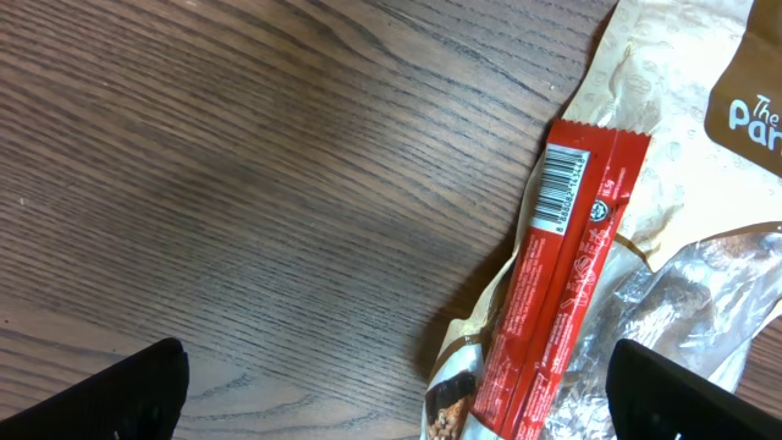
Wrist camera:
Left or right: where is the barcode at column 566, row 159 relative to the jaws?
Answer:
right
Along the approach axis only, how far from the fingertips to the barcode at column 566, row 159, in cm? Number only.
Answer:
7.4
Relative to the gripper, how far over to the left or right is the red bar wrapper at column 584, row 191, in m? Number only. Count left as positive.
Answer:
-0.071
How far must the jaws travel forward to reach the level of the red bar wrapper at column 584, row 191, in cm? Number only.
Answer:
6.4
